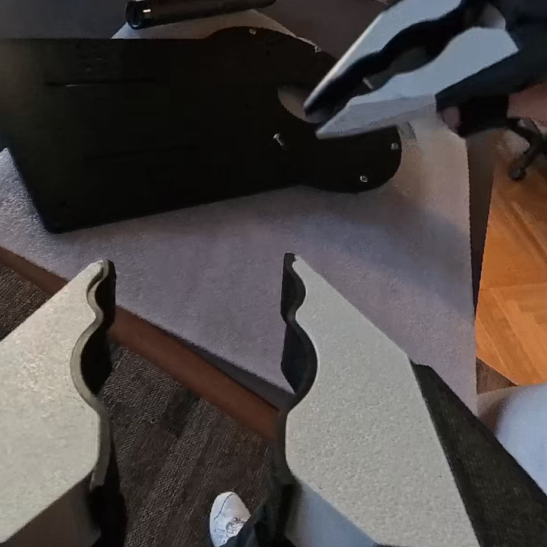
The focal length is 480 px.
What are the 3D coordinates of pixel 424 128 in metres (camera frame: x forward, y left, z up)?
(0.435, -0.121, 0.119)

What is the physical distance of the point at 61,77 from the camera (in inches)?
10.09

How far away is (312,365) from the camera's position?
0.094m

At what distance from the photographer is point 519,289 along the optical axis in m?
2.522

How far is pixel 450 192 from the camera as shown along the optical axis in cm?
39.5

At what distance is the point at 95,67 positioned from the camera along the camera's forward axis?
0.273 m

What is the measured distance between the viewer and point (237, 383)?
0.715 ft

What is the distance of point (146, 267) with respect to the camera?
220mm

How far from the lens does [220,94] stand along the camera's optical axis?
0.313 meters

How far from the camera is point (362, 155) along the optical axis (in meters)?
0.345

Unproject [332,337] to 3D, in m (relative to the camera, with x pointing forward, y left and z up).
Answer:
(0.102, -0.011, -0.014)
